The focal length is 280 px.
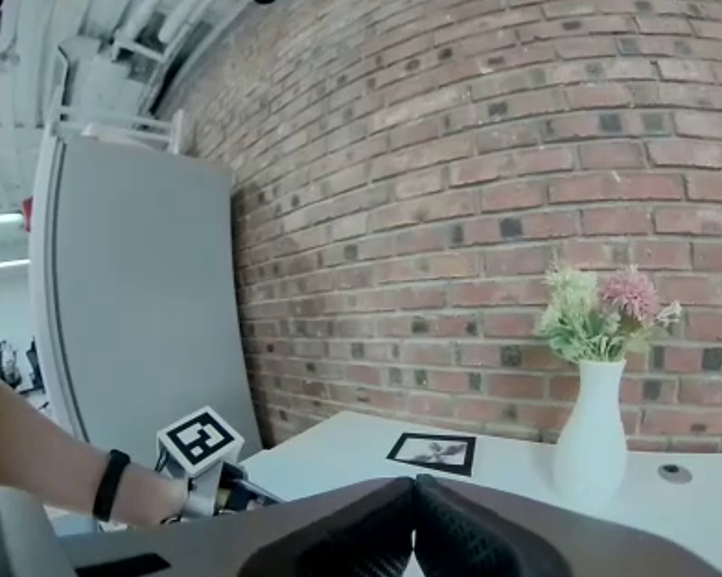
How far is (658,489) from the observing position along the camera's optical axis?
0.20m

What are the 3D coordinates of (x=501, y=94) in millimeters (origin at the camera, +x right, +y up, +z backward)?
(260, 400, -472)

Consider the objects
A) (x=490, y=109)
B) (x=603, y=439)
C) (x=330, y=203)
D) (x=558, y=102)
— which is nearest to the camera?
(x=603, y=439)

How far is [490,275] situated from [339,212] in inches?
15.81

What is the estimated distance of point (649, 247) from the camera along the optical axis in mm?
322

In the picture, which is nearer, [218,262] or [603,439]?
[603,439]

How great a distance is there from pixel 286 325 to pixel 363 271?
333 mm

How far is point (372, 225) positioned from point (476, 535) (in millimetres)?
631

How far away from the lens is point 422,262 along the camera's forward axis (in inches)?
22.61

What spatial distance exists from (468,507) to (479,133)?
608 mm

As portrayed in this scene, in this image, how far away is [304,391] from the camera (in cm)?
82.1

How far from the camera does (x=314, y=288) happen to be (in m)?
0.77

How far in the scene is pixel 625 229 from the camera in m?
0.35

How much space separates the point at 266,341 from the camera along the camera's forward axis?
3.043ft

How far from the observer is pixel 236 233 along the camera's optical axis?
1010 millimetres

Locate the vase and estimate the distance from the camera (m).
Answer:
[592,426], 0.246 m

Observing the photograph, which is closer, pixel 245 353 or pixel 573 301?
pixel 573 301

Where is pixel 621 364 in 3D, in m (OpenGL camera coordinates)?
(0.306, -0.080, -0.235)
